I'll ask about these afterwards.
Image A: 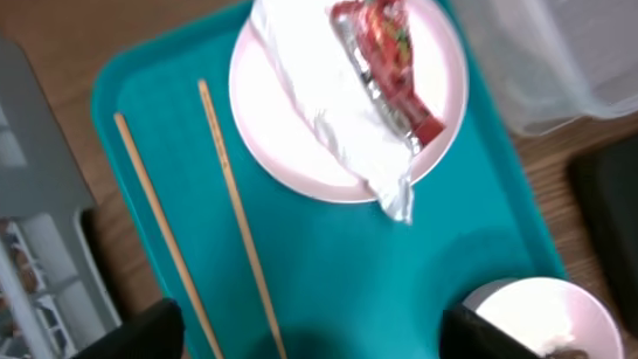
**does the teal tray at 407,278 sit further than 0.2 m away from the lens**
Yes

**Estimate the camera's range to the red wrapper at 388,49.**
0.307 m

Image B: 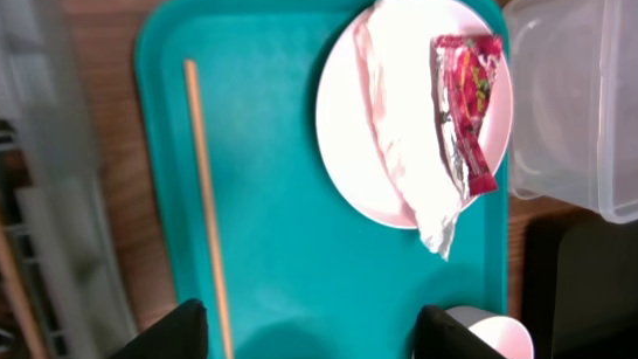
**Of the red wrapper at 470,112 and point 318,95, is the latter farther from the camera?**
No

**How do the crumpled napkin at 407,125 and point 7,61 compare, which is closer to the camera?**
Point 7,61

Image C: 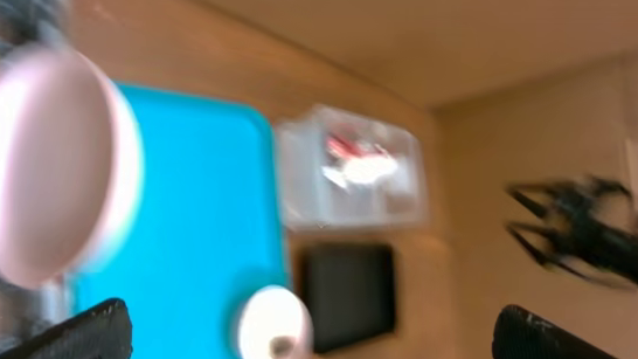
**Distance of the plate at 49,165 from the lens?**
0.303 m

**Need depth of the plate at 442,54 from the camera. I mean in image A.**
0.309 m

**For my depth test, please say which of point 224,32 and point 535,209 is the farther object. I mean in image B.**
Point 535,209

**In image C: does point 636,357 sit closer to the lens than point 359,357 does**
No

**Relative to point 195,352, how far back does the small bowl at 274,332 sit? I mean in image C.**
0.079 m

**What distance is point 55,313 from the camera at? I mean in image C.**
0.304 m

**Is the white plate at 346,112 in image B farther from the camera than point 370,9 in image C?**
No

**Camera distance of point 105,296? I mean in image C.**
0.416 m

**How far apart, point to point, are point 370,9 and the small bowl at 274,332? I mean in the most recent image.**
0.548 m

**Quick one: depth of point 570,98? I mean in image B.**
0.293 m

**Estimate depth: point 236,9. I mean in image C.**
0.614 m

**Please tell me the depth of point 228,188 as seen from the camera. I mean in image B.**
0.286 m

